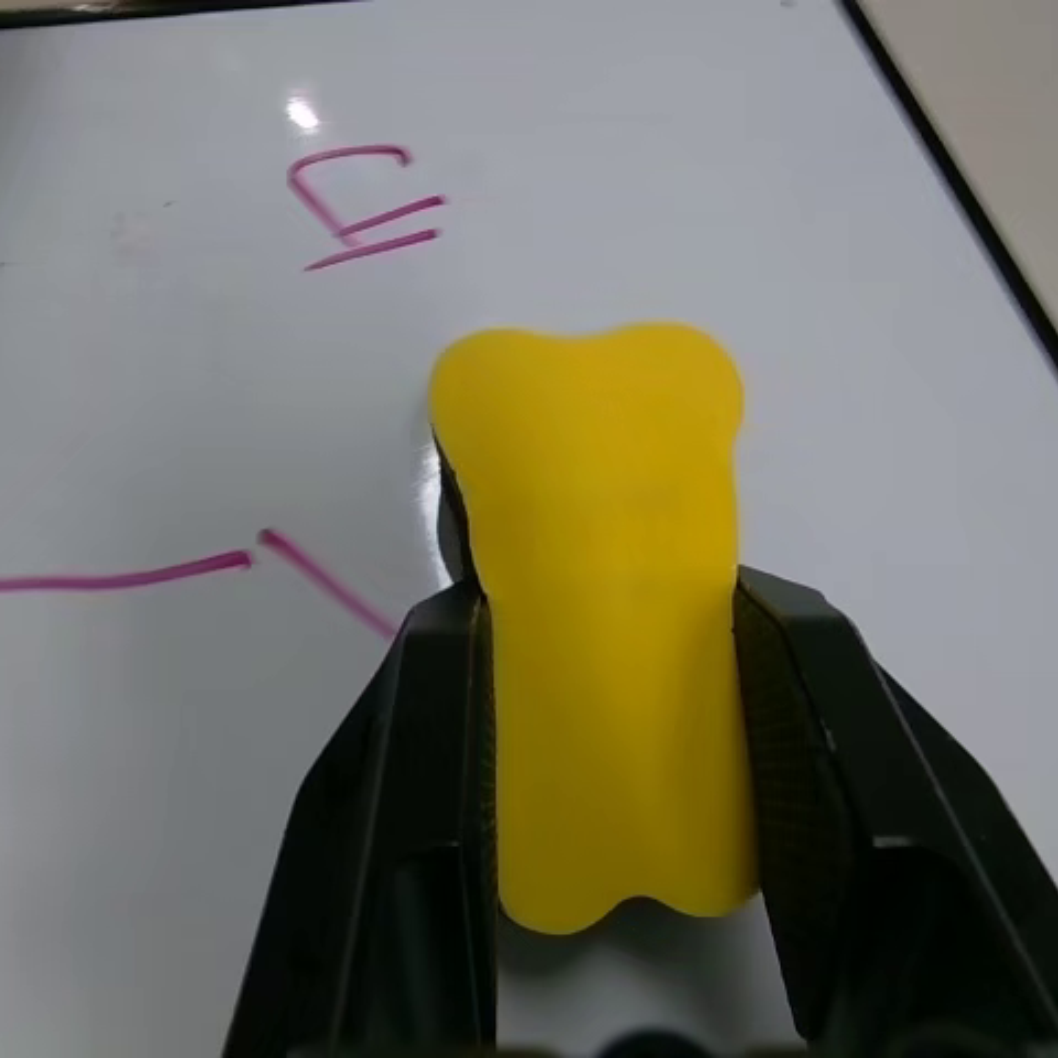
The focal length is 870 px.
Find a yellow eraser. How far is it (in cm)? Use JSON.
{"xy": [589, 446], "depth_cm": 10.0}
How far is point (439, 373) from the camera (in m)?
0.10
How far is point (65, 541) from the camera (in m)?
0.12
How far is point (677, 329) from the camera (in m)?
0.11
